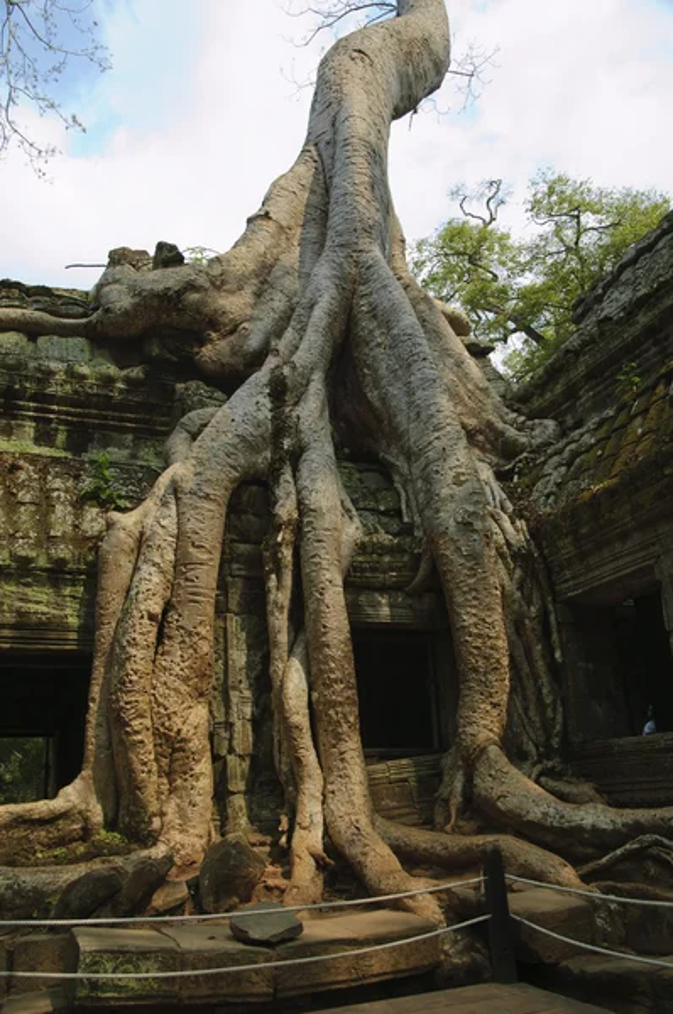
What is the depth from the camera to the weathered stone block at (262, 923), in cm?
269.1
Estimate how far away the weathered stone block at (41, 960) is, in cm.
282.4
